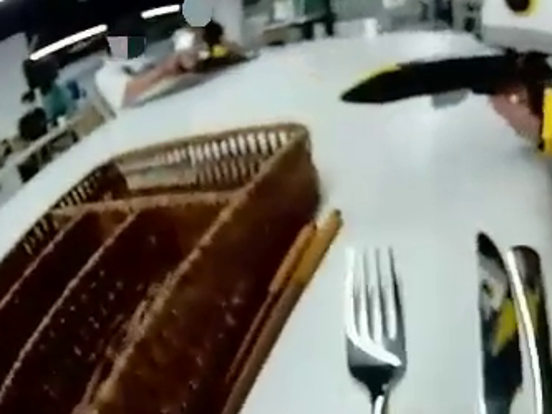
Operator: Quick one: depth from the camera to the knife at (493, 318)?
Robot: 129 millimetres
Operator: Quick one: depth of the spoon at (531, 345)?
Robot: 110 millimetres
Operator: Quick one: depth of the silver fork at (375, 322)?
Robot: 149 millimetres
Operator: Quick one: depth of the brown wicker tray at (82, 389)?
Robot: 157 millimetres
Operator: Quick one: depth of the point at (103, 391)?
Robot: 95 millimetres
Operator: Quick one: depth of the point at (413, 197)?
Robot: 230 millimetres
